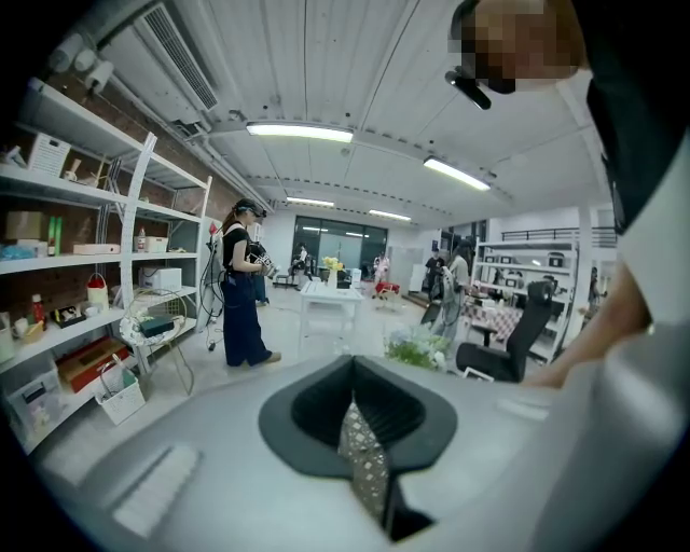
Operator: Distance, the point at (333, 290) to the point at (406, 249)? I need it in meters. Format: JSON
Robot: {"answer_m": 4.06}
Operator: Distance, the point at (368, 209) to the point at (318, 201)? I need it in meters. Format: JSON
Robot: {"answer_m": 1.52}
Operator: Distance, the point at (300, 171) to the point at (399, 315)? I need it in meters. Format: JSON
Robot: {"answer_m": 3.82}
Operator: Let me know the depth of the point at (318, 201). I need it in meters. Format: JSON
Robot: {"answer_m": 3.86}
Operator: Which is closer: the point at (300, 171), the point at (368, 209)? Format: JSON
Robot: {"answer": "point at (300, 171)"}
